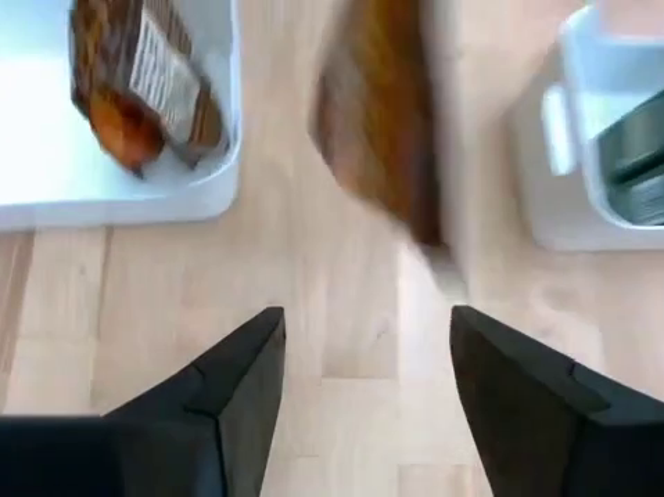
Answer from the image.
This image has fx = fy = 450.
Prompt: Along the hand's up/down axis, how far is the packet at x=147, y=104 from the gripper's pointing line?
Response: 46mm up

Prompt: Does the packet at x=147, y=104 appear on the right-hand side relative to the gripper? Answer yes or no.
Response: no

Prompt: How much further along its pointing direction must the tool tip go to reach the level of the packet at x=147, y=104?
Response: 120mm

